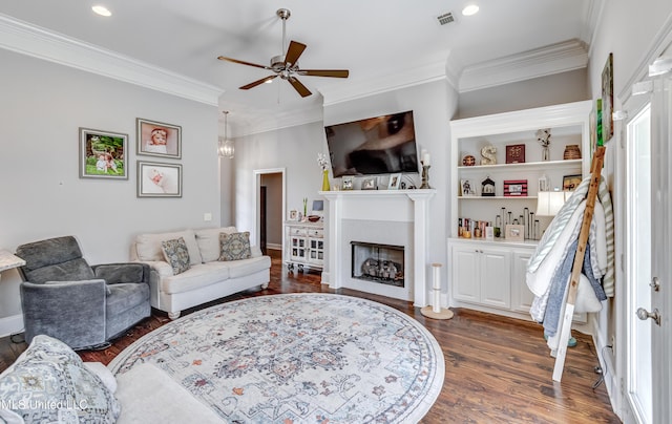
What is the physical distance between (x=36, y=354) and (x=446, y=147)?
401 centimetres

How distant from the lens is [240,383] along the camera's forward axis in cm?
230

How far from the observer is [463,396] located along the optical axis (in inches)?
85.4

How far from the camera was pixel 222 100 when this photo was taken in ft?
18.3

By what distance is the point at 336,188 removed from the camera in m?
4.97

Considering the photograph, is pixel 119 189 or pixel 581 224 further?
pixel 119 189

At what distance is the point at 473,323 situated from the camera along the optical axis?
3469 mm

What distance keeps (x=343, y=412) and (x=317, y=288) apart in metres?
2.86

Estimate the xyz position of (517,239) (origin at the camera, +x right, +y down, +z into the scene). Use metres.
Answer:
(2.14, 0.33, 3.73)

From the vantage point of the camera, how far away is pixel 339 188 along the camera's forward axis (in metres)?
4.96

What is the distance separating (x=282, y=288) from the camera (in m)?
4.81

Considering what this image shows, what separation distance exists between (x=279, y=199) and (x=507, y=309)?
20.6 feet

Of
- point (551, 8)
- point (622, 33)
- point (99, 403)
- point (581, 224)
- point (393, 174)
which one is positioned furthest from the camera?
point (393, 174)

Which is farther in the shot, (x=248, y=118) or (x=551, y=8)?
(x=248, y=118)

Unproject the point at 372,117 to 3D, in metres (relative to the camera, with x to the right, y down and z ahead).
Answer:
(0.52, -1.36, 4.53)

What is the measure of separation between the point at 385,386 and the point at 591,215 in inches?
76.5

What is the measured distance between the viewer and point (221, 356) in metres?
2.69

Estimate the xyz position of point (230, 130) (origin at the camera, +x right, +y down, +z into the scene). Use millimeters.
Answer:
(-2562, -1975, 7664)

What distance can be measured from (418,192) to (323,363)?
2.35m

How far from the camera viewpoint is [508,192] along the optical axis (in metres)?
3.96

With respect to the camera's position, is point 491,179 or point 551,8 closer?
point 551,8

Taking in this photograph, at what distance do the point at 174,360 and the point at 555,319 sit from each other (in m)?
3.08

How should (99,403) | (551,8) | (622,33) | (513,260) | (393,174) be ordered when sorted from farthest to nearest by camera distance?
1. (393,174)
2. (513,260)
3. (551,8)
4. (622,33)
5. (99,403)
